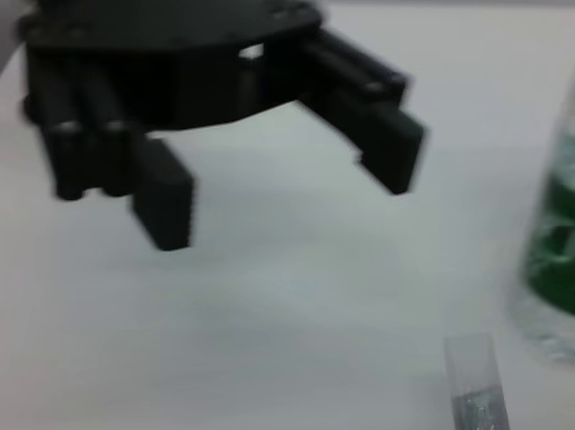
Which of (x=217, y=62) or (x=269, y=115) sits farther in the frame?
(x=269, y=115)

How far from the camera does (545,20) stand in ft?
2.107

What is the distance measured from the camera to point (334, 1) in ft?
2.267

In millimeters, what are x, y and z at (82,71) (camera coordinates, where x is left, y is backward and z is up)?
(53, -207, 37)

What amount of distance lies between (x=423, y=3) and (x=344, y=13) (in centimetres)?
9.0

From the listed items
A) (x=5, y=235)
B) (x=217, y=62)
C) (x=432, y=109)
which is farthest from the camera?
(x=432, y=109)

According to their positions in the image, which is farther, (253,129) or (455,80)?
(455,80)

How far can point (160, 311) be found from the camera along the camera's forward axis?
343mm

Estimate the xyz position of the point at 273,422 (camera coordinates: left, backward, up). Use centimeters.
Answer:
(0.5, -29.2, -7.8)

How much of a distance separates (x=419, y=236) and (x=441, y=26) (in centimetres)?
28.7

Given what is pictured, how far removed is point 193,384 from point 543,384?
0.141 meters

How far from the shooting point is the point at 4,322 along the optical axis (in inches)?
13.21

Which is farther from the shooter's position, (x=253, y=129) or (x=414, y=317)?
(x=253, y=129)

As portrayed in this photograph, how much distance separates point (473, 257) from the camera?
0.379 metres

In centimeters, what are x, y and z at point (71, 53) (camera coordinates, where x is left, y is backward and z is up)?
(5.5, -20.7, 4.1)

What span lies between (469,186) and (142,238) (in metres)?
0.180

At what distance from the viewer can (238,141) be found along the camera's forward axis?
1.537 feet

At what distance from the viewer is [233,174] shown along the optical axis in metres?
0.437

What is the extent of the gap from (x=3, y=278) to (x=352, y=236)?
164 millimetres

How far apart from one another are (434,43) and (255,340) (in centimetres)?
34.8

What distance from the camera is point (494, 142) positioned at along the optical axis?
0.475 m

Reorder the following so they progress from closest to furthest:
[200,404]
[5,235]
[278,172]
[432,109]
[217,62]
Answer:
1. [217,62]
2. [200,404]
3. [5,235]
4. [278,172]
5. [432,109]

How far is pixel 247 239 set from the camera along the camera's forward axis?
38.8 centimetres
